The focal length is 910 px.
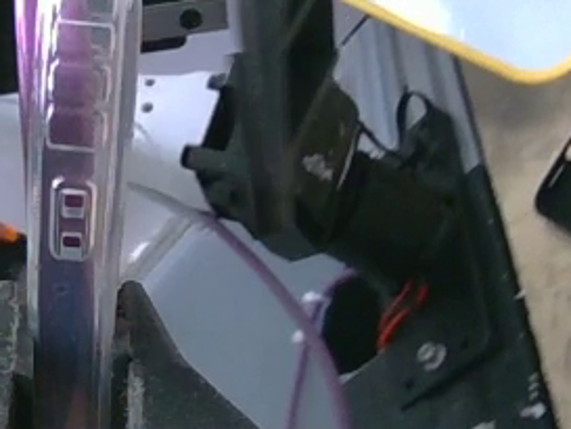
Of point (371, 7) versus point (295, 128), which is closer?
point (295, 128)

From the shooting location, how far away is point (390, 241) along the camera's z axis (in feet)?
1.699

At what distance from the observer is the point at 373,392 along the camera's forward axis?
1.743 ft

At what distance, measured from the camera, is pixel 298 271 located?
675 mm

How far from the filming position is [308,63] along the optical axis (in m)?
0.205

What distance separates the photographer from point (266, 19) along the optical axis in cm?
18.1

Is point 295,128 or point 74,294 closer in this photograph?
point 74,294

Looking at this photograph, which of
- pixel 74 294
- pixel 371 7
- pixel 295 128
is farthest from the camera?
pixel 371 7

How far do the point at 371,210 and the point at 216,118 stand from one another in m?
0.097

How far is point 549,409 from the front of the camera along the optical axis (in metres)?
0.427

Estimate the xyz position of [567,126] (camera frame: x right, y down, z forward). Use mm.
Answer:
(140, -45, 505)

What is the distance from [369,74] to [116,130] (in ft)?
2.135

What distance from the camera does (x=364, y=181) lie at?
508 mm

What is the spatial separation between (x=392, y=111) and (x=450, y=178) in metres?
0.129

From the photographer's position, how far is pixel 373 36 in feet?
2.508

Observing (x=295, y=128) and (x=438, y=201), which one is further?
(x=438, y=201)

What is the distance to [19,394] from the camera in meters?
0.093

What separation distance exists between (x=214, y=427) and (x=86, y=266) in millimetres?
25

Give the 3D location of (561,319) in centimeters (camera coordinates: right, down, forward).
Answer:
(12.1, 4.7, 44.8)

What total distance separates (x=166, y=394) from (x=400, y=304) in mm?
450

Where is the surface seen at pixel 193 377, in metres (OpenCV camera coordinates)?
(-0.010, 0.018, 0.100)

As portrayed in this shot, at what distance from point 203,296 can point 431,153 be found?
0.269 meters

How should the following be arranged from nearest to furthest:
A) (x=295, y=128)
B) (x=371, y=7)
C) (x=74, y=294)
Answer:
(x=74, y=294)
(x=295, y=128)
(x=371, y=7)
